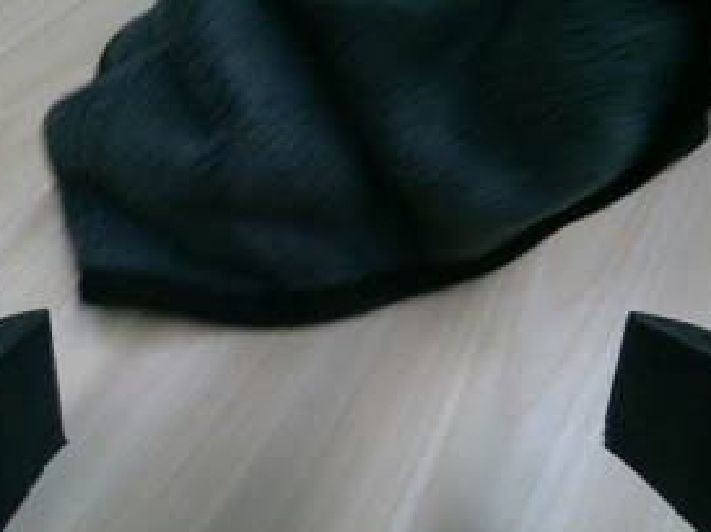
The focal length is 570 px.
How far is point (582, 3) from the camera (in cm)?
12.4
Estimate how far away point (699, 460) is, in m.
0.072
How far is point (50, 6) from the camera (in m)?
0.240
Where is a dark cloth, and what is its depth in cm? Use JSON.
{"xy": [330, 138], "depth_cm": 14.1}
